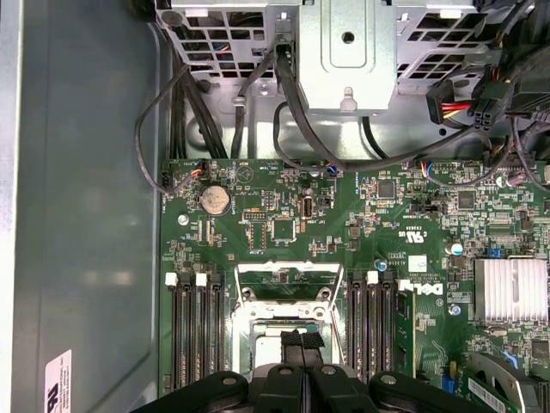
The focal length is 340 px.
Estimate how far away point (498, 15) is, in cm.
17.6
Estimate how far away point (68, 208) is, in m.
0.140
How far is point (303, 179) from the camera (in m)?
0.246
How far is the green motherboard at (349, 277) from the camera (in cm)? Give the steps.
True span ~ 22.3 cm
Edges: (162, 277), (489, 277)
Span in the image = 489 - 162 = 327 px
Distance = focal length * true span / span in the image = 340 * 22.3 / 327 = 23.2 cm
